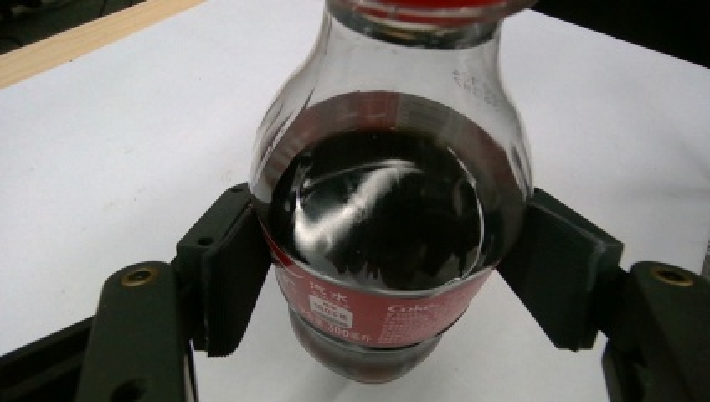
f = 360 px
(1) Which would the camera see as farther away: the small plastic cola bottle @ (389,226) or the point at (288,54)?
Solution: the point at (288,54)
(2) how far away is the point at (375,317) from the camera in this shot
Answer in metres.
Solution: Estimated at 0.083 metres.
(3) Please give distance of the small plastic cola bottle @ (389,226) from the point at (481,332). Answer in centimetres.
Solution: Roughly 15.4 centimetres.
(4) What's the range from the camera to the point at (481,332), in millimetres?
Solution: It's 198 millimetres away.
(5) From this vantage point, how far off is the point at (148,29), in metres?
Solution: 0.365 metres, roughly.
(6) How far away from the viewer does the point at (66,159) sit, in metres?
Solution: Estimated at 0.259 metres.
